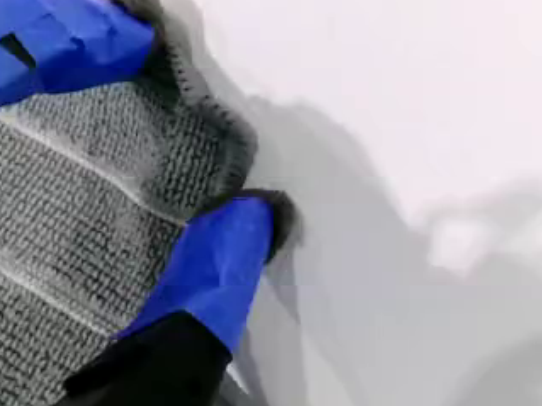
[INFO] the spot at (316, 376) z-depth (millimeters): 146
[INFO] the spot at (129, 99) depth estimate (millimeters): 141
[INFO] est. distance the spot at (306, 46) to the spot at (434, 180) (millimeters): 31
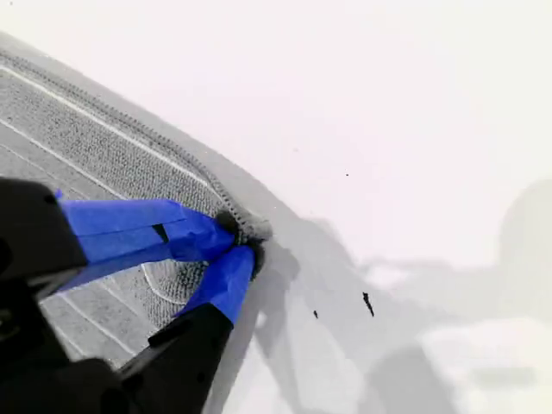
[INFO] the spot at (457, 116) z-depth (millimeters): 123
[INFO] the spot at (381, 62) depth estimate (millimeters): 130
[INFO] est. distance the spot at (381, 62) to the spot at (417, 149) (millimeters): 31
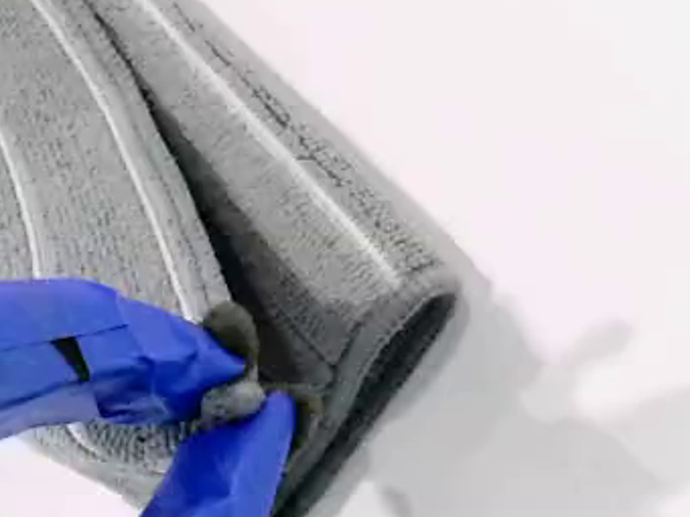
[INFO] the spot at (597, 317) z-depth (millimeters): 169
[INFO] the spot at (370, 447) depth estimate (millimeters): 193
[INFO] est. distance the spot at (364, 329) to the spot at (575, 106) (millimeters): 54
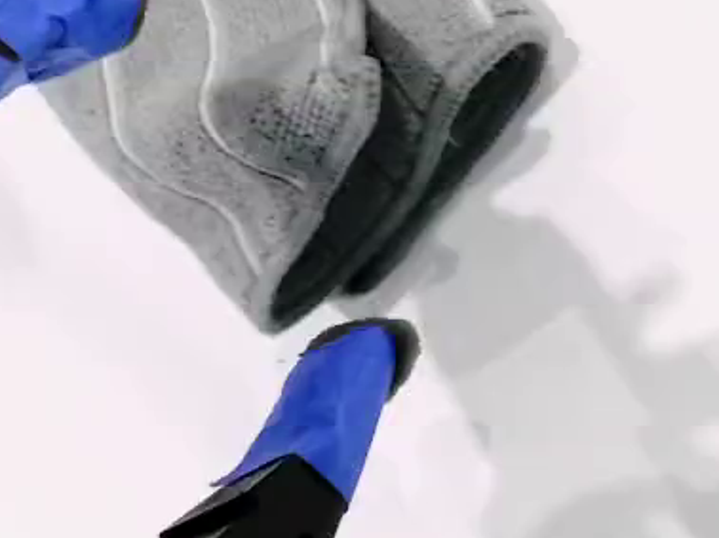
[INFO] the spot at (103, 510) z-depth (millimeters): 277
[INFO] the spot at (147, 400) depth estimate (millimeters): 255
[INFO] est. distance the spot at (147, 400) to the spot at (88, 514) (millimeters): 52
